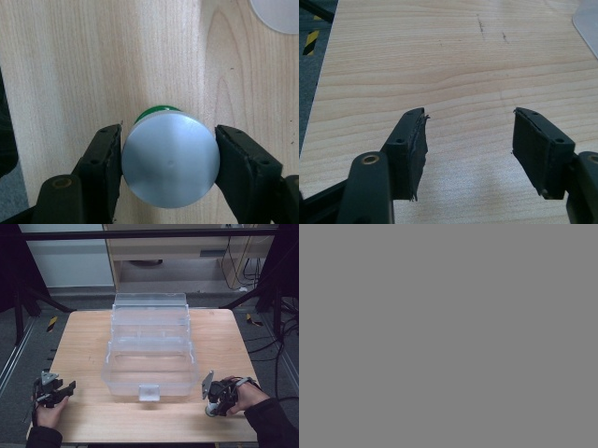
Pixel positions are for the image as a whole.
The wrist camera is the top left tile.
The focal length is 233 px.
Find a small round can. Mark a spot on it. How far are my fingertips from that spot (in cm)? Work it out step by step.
Where the fingertips would meet: at (166, 141), depth ≈ 11.2 cm
Small round can: at (170, 164), depth ≈ 8.6 cm
Ahead = object depth - fingertip depth = 8.6 - 11.2 = -2.6 cm
Right of the fingertips ≈ -0.1 cm
Down from the fingertips ≈ 0.7 cm
Total distance = √(ahead² + right² + down²) = √((-2.6)² + (-0.1)² + 0.7²) = 2.7 cm
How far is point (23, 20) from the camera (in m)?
0.136
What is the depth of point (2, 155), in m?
0.321
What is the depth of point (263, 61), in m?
0.138
